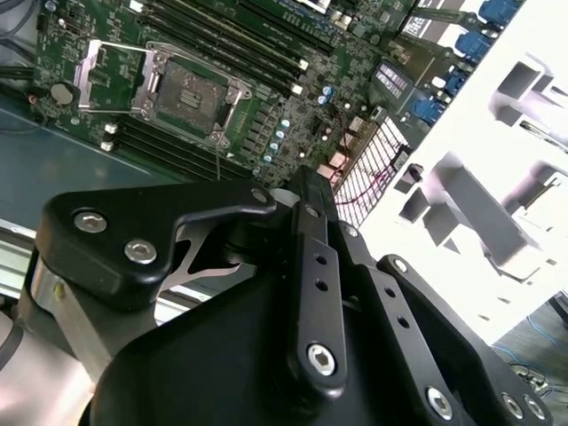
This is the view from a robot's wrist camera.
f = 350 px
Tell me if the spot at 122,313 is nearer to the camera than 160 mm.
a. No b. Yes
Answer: b.
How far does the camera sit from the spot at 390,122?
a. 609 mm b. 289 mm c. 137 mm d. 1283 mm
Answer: b.
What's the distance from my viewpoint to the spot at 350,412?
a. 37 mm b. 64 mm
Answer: b.
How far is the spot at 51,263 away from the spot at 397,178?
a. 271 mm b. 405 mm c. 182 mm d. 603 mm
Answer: c.
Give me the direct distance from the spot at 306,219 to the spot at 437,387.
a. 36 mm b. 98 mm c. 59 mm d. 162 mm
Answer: c.
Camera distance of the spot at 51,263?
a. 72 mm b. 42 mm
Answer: a.
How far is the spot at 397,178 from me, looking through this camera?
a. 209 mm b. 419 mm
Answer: a.
